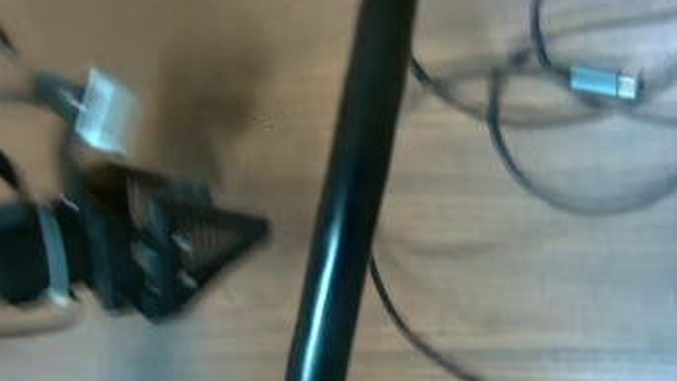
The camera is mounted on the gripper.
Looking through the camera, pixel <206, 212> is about 34 centimeters away.
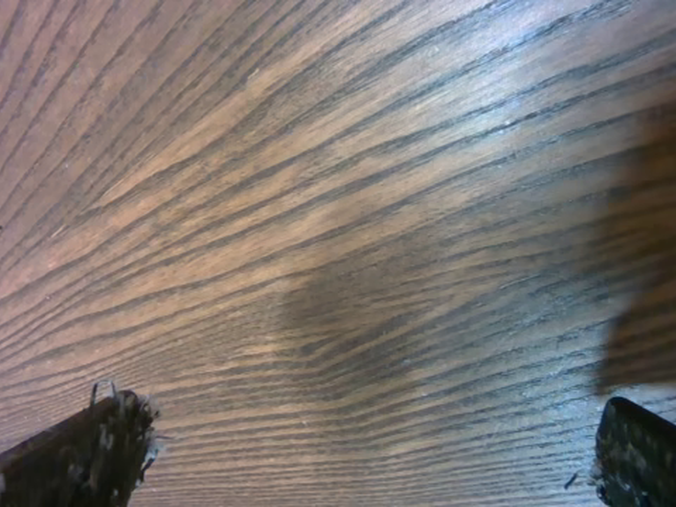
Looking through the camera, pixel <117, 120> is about 15 centimeters away.
